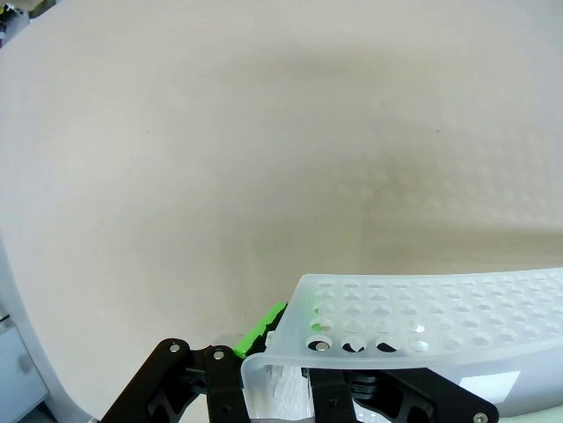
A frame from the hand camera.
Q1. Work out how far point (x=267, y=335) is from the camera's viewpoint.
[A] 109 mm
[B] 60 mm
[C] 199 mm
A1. [A]

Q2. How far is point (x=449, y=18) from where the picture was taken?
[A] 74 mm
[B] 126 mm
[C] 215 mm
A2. [B]

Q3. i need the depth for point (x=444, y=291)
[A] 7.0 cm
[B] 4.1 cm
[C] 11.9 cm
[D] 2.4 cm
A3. [C]

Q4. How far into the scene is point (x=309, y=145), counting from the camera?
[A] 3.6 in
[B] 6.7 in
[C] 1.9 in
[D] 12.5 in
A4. [B]

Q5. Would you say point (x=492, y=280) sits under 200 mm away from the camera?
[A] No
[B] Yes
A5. [B]

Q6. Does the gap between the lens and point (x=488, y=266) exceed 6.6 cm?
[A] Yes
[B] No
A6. [A]

